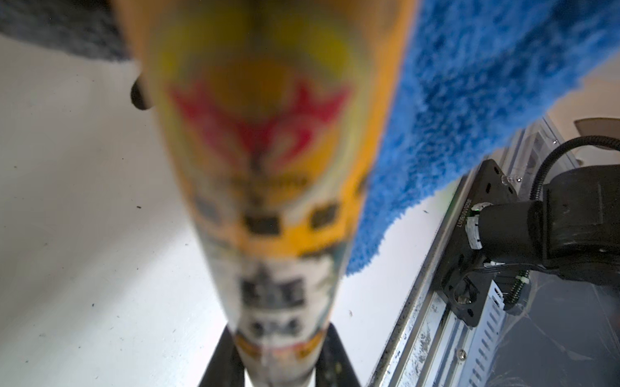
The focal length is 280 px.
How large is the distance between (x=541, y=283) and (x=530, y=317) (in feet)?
0.170

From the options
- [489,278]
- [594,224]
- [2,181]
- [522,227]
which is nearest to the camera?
[2,181]

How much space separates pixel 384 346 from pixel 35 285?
273 mm

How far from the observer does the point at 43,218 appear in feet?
0.495

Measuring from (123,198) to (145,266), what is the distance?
4.6cm

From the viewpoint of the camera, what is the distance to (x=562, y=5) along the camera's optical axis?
0.168 ft

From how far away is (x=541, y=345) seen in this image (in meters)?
0.396

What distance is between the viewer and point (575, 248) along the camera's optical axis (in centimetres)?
28.0

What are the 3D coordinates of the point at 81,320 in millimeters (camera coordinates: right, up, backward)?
(-138, -72, -156)

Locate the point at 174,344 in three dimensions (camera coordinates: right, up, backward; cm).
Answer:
(-9.2, -9.5, -18.1)

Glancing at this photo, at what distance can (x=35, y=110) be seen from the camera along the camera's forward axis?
15.4 cm

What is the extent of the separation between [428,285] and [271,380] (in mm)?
282

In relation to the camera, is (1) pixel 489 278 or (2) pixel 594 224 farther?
(1) pixel 489 278

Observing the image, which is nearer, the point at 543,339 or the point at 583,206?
the point at 583,206

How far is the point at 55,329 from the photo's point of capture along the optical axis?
0.149 m

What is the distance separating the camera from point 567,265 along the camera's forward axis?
29.1 centimetres

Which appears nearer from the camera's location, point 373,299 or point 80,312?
point 80,312

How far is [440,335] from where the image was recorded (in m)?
0.312

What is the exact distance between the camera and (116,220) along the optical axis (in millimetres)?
171

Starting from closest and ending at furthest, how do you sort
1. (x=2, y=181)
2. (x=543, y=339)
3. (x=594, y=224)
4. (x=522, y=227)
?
(x=2, y=181) → (x=594, y=224) → (x=522, y=227) → (x=543, y=339)

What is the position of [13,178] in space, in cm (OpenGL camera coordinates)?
(-17.6, 0.8, -14.5)

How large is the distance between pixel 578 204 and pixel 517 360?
19.7cm

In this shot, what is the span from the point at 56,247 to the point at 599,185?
0.422 m
